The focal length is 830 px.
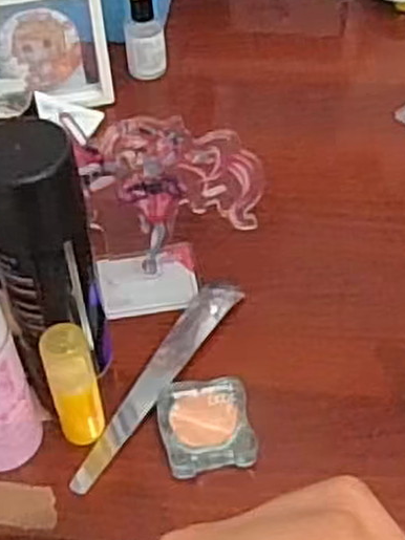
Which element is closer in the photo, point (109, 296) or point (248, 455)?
point (248, 455)

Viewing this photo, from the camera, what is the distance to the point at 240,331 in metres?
0.444

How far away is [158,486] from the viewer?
1.254 ft

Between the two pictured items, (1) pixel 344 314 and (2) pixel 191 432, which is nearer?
(2) pixel 191 432

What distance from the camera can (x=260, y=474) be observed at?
0.388 m

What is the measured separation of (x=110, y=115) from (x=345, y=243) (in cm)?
20.0

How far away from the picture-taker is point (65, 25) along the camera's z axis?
0.548m

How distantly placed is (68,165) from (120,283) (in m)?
0.136

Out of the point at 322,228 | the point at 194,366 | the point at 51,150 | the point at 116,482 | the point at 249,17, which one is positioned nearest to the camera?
the point at 51,150

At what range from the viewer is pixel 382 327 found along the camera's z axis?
44.3cm

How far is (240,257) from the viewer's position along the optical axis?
48.3 centimetres

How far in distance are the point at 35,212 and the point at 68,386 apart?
0.080 m

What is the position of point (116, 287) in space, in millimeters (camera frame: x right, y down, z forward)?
(-48, 10, 462)

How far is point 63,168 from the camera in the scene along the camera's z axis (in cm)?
33.7

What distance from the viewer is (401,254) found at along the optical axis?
0.489 m

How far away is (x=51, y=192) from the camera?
0.339 metres

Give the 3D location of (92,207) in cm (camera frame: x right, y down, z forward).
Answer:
(-5.6, -3.2, 42.4)

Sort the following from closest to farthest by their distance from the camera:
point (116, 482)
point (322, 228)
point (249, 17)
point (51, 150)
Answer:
point (51, 150) < point (116, 482) < point (322, 228) < point (249, 17)

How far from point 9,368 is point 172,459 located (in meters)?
0.089

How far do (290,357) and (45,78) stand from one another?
269 mm

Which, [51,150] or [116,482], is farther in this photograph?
[116,482]

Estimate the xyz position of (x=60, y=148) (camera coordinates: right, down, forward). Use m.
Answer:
(-0.058, -0.049, 0.335)

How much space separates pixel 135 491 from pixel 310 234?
0.655 feet
